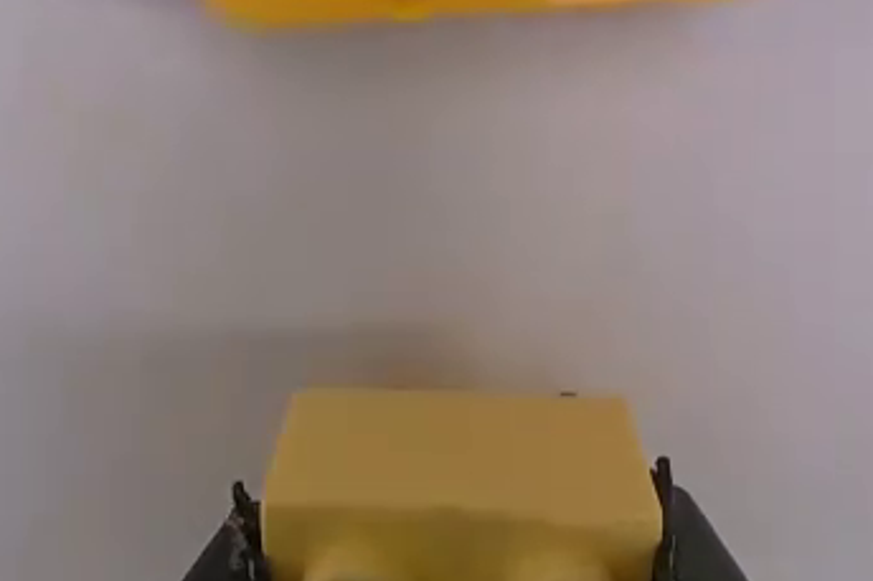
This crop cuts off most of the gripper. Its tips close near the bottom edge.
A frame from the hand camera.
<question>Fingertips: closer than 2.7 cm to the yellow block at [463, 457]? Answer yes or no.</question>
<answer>Yes.</answer>
